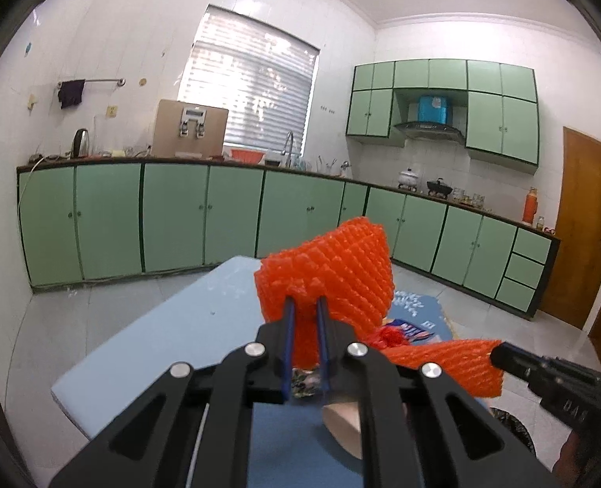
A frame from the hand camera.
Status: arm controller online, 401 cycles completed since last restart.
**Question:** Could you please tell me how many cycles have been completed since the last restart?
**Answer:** The arm controller has completed 401 cycles since the last restart.

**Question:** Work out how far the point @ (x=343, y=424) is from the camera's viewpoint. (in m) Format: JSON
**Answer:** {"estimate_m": 0.17}

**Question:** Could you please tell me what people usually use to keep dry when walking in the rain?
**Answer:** An umbrella or raincoat

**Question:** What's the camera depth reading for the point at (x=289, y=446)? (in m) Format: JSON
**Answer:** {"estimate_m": 0.18}

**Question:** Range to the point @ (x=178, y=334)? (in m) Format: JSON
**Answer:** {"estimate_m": 0.31}

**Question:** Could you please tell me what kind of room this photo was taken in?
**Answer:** A kitchen

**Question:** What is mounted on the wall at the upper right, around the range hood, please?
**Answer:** Green cupboards

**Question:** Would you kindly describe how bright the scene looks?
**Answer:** The scene is brightly and fairly evenly lit, with light coming through the window blinds.

